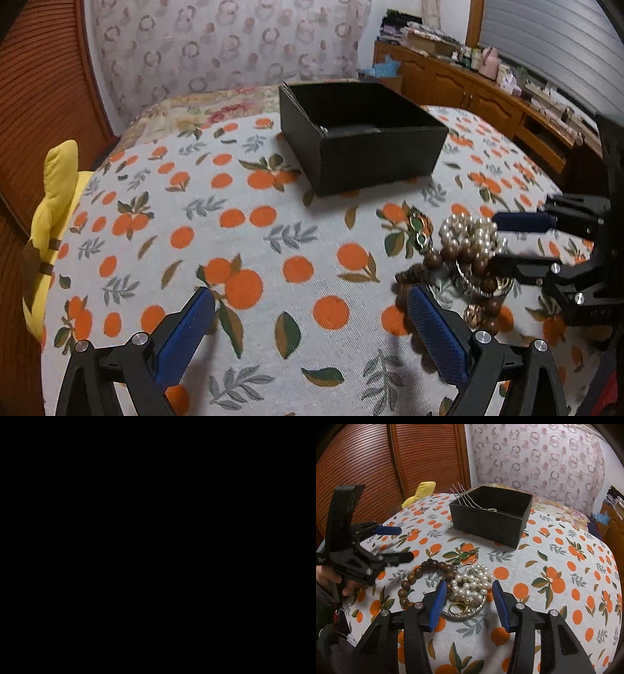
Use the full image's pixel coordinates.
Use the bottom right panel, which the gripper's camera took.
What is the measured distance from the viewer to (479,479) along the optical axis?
6.391ft

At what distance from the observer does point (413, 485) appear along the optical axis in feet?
2.39

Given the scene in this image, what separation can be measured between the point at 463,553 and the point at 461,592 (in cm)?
8.0

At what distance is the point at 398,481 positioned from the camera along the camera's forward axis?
0.64 m

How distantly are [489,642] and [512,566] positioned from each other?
0.11 metres

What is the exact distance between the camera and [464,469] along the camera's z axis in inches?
43.01

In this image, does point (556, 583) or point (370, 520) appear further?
point (370, 520)

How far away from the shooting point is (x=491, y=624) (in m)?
0.11

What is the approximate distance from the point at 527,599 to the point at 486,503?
0.793ft

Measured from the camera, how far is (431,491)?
0.58 meters

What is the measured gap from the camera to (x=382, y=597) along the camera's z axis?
13.9 centimetres

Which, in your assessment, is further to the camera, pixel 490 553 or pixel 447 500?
pixel 447 500

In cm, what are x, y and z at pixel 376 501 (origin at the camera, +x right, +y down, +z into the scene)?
(-63.1, -35.8, 56.0)

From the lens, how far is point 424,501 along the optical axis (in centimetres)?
38.2

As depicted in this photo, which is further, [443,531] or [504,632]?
[443,531]

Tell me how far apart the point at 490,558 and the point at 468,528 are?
7.2cm

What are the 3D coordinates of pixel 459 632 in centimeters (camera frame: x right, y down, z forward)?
(-1.0, 8.5, 10.7)
